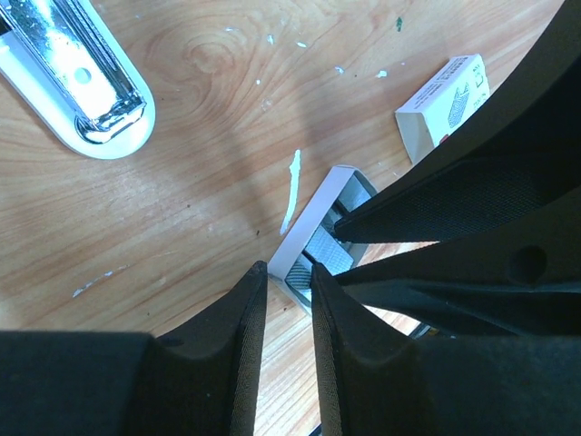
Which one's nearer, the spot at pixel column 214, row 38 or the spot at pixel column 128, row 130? The spot at pixel column 128, row 130.
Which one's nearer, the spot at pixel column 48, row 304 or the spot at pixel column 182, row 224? The spot at pixel column 48, row 304.
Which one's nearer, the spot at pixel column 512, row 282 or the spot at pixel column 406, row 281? The spot at pixel column 512, row 282.
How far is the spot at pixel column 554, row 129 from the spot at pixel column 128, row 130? 0.110 meters.
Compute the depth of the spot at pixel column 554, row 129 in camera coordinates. 0.095 meters.
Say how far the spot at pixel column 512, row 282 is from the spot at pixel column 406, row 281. 0.033 meters.
